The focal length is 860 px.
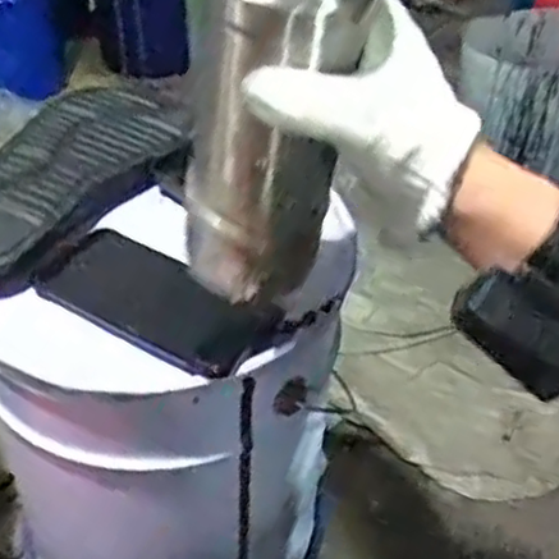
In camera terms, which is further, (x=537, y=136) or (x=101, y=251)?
(x=537, y=136)

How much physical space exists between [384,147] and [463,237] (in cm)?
7.1

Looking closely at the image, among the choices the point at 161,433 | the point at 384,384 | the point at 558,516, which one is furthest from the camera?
the point at 384,384

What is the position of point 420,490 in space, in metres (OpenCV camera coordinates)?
(0.214, 0.319, 1.319)

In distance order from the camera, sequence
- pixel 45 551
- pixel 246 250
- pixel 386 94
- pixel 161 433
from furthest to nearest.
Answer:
pixel 45 551 → pixel 161 433 → pixel 246 250 → pixel 386 94

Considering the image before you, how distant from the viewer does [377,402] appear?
141.1 centimetres

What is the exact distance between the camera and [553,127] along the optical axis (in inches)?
72.22

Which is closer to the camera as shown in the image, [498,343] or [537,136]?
[498,343]

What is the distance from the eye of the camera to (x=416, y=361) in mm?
1455

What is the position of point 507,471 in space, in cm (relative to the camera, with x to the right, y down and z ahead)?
(36.0, 30.3, 136.9)

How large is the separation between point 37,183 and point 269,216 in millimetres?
238

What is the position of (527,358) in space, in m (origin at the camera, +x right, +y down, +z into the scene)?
(0.120, 0.038, 0.414)

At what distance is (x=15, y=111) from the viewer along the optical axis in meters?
1.964

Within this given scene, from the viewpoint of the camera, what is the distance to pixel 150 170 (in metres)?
0.665

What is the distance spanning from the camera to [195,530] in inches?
27.62

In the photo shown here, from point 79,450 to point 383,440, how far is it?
2.696ft

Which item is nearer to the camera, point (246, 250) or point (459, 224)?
point (459, 224)

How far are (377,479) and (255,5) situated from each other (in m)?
1.063

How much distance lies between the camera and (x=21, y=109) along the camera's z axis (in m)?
1.958

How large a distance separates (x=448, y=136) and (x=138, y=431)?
0.283 m

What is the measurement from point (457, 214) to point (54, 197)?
0.323 m

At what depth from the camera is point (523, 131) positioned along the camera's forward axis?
1848 millimetres

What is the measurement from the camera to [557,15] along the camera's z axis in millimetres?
1893
